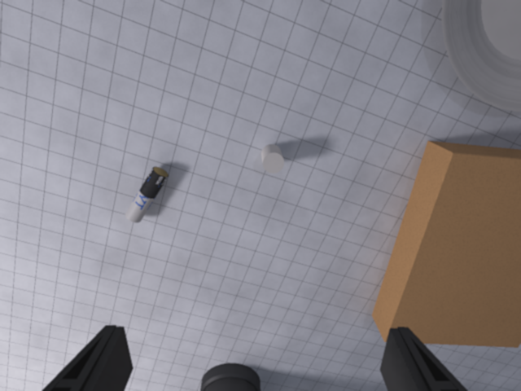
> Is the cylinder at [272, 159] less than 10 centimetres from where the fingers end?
Nope.
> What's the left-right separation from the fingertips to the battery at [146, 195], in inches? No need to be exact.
Left by 5 inches.
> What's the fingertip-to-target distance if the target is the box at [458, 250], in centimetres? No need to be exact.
34 centimetres.
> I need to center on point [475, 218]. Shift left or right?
Right.
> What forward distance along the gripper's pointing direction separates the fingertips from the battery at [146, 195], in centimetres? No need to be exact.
24 centimetres.
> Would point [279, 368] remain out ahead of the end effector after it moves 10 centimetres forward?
Yep.
